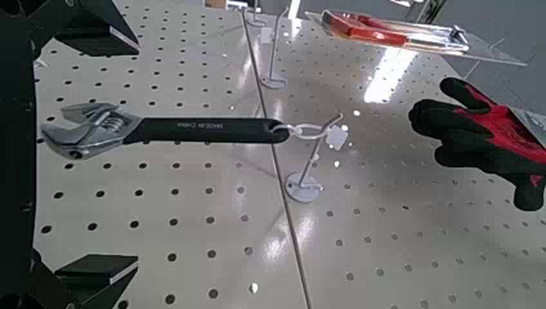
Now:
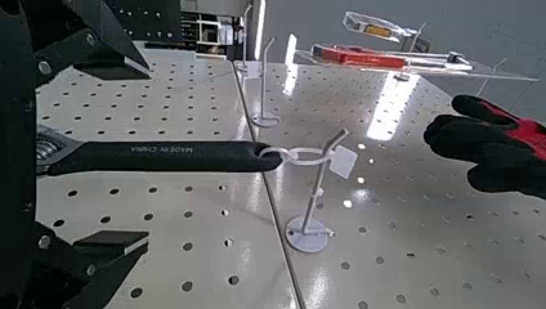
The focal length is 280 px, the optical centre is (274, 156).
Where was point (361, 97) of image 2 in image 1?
[364, 61]
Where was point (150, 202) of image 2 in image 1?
[176, 153]
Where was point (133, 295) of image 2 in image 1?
[171, 223]
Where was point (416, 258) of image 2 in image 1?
[386, 211]
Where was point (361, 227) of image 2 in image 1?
[346, 184]
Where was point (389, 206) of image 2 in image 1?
[372, 169]
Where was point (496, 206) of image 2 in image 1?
[460, 175]
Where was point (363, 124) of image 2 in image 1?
[362, 90]
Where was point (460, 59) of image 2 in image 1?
[460, 36]
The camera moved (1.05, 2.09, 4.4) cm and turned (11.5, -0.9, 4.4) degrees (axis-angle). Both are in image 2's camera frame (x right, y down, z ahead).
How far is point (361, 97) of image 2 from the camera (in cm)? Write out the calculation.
Match in image 1: (364, 61)
Lens distortion: small
With the camera's turn undone = (364, 61) rotated by (-11.5, 0.9, -4.4) degrees = (359, 114)
Parallax in y = 114 − 97 = 17 px
Pixels from centre = 114 − 156 = -42 px
Depth = (focal length × move down − pixels from centre × move ahead) / parallax = (280 × 2.09 − (-42) × 4.4) / 17 = (585.2 − (-184.8)) / 17 = 770 / 17 = 45.3 cm
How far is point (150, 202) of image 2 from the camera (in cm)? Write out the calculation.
Match in image 1: (176, 153)
Lens distortion: small
With the camera's turn undone = (176, 153) rotated by (-11.5, 0.9, -4.4) degrees = (181, 217)
Parallax in x = 181 − 150 = 31 px
Pixels from centre = 181 − 274 = -93 px
Depth = (focal length × move right − pixels from centre × move ahead) / parallax = (280 × 1.05 − (-93) × 4.4) / 31 = (294 − (-409.2)) / 31 = 703.2 / 31 = 22.7 cm
